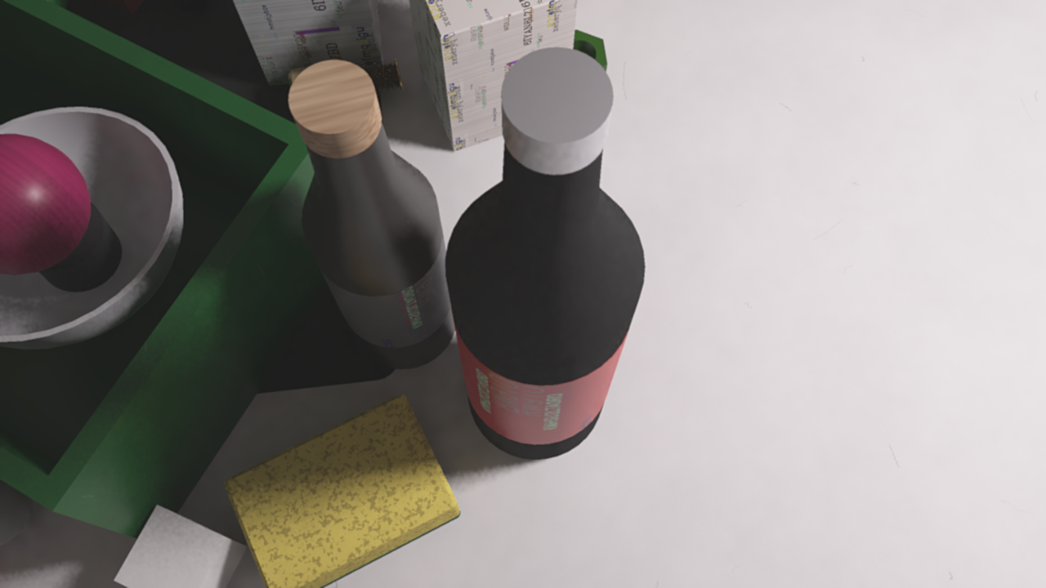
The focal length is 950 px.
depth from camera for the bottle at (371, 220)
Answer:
38.3 cm
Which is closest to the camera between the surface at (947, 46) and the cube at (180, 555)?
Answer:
The cube at (180, 555)
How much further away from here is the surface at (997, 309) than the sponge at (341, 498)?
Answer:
8.1 cm
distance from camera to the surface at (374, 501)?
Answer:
47.2 cm
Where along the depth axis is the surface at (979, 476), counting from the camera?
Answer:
51.9 cm
